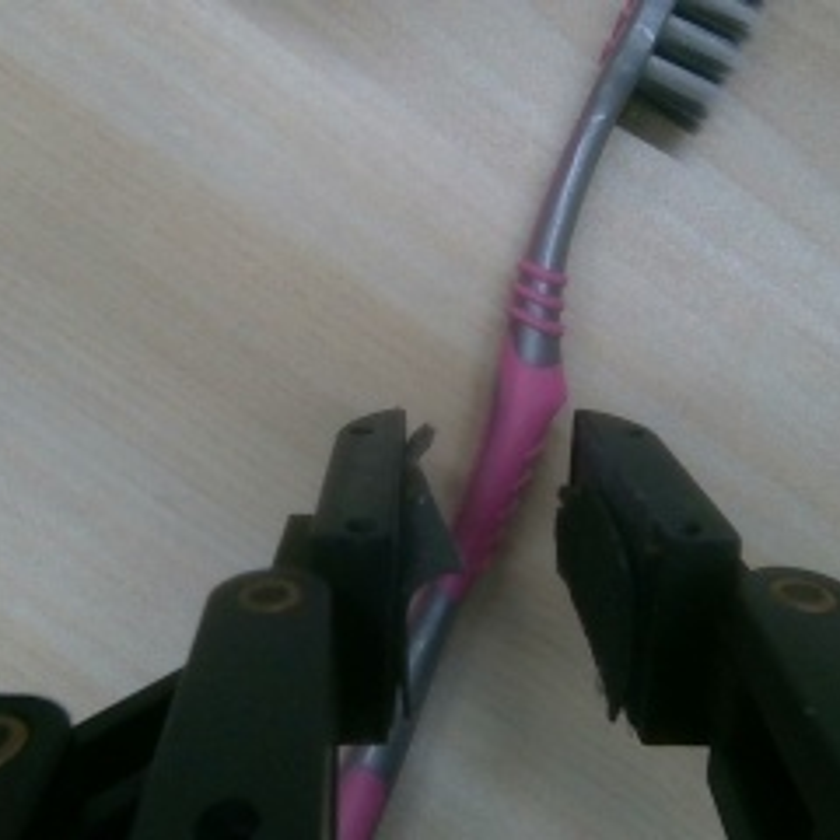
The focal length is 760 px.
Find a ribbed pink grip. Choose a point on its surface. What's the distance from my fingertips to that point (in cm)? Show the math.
Where the fingertips would meet: at (478, 463), depth ≈ 11.2 cm
Ribbed pink grip: at (530, 393), depth ≈ 12.0 cm
Ahead = object depth - fingertip depth = 12.0 - 11.2 = 0.8 cm
Right of the fingertips ≈ 0.9 cm
Down from the fingertips ≈ -1.1 cm
Straight-line distance = √(ahead² + right² + down²) = √(0.8² + 0.9² + (-1.1)²) = 1.6 cm
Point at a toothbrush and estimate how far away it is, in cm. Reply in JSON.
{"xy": [670, 47], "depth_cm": 11.4}
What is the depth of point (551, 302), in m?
0.119
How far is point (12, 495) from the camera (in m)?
0.134
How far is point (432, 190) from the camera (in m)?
0.123
